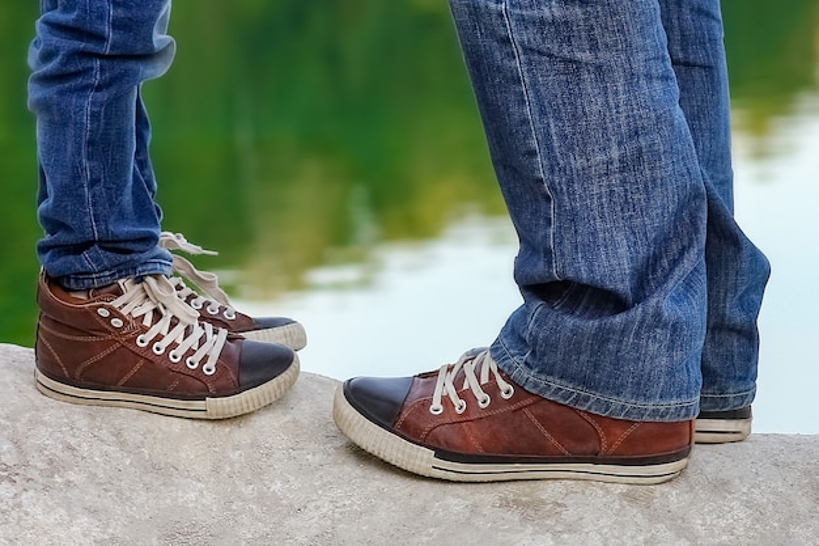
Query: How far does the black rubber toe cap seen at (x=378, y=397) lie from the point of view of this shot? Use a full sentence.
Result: The black rubber toe cap seen at (x=378, y=397) appears at a camera distance of 1.55 metres.
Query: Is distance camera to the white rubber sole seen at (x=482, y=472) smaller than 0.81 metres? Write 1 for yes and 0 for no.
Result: 0
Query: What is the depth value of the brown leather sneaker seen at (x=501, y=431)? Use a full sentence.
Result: Looking through the camera, the brown leather sneaker seen at (x=501, y=431) is about 1.52 metres away.
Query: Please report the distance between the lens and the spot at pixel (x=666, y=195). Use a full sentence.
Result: The spot at pixel (x=666, y=195) appears at a camera distance of 1.45 metres.
